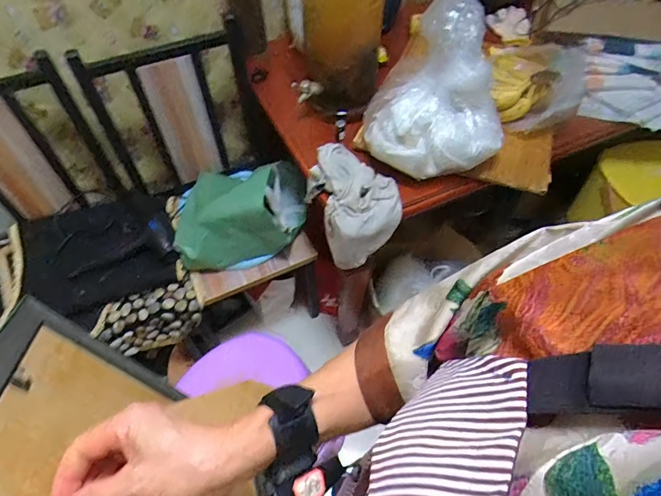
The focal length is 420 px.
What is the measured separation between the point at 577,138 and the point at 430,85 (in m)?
0.51

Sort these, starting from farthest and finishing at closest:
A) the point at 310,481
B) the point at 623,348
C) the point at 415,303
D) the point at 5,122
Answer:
the point at 5,122 > the point at 415,303 > the point at 310,481 > the point at 623,348

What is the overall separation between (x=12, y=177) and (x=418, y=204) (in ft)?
3.32

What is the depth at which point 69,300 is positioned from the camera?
108.9cm

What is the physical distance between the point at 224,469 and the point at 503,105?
959mm

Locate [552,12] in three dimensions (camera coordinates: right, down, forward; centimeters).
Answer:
(56.8, -60.3, 108.0)

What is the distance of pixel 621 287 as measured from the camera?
0.727ft

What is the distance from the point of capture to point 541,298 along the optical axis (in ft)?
0.82

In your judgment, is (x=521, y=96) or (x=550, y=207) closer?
(x=521, y=96)

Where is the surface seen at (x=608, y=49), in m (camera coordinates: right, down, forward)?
(0.736, -0.525, 1.114)

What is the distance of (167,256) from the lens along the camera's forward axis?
112.0cm

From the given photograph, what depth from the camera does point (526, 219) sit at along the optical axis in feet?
5.04

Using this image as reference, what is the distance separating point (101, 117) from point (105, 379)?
0.85 meters

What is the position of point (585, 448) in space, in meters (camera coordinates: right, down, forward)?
(0.116, 0.092, 0.192)

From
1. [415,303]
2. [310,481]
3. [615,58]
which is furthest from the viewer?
[615,58]

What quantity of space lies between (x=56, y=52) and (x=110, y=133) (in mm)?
229

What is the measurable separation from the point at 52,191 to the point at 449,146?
1.04m

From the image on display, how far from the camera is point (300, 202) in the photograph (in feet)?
4.20

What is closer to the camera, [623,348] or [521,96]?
[623,348]

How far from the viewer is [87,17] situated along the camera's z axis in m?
1.04

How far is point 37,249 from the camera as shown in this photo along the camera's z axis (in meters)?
1.12

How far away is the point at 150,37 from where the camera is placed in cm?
112.8
